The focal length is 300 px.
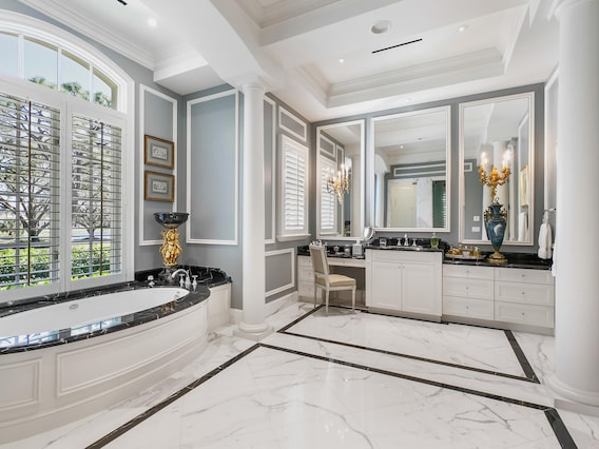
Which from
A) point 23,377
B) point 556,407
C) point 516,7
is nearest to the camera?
point 23,377

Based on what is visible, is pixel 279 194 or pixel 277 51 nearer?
pixel 277 51

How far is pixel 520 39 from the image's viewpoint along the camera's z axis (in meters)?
2.96

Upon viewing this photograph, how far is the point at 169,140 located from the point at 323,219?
2.66m

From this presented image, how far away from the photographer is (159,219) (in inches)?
140

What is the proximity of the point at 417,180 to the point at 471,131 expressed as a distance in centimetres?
95

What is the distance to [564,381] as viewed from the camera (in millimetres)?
2189

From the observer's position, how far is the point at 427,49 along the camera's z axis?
368 cm

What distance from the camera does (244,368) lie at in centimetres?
258

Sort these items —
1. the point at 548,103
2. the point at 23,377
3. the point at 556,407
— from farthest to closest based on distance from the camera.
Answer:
the point at 548,103
the point at 556,407
the point at 23,377

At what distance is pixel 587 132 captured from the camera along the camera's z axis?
2104 millimetres

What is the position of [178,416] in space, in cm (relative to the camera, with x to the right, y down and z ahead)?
(-78, 124, 192)

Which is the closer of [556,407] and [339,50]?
[556,407]

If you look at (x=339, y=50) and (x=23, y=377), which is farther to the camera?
(x=339, y=50)

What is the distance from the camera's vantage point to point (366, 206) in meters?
4.93

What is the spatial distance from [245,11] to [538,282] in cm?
417

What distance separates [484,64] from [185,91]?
12.5 feet

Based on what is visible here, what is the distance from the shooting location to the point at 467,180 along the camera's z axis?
169 inches

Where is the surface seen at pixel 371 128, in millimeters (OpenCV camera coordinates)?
(1135, -1528, 4854)

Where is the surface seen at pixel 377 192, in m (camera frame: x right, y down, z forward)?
(1.21, -0.51, 4.84)

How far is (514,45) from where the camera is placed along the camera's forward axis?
3095 mm

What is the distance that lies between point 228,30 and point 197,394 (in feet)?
9.92

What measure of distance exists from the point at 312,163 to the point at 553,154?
3195mm
